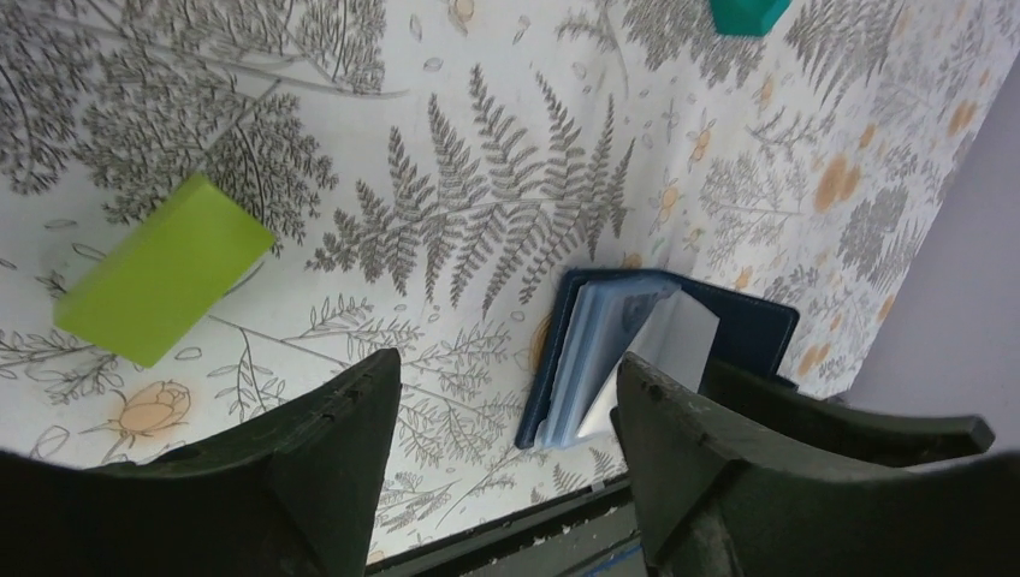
[request] Could you work out the distance between the card holder located at column 755, row 321 and the lime green block located at column 147, row 293? Answer in m. Just the number.
[reply] 0.269
[request] I need to know which of the card holder located at column 755, row 321 and the lime green block located at column 147, row 293 is farther from the camera.
[reply] card holder
[request] How long is the lime green block located at column 147, row 293, as best you can tell? Answer in m. Just the number.
[reply] 0.049
